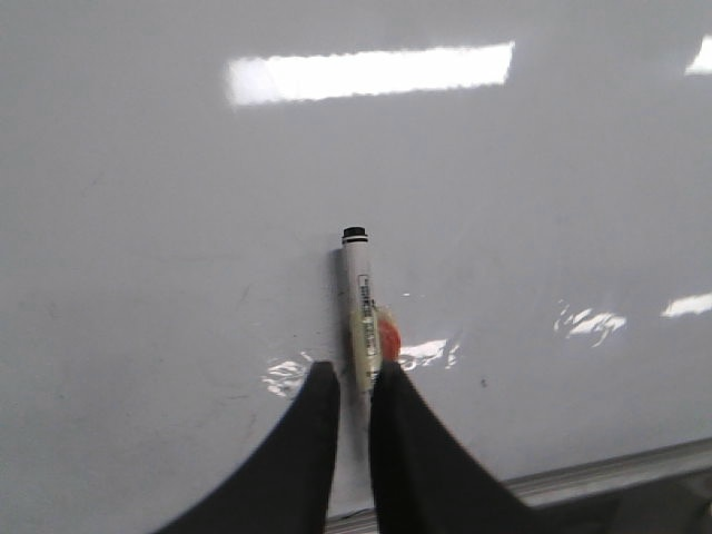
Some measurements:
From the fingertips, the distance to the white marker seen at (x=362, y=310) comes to 18.6 cm.
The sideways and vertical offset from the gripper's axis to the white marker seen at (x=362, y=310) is 0.6 cm to the right and 6.8 cm down.
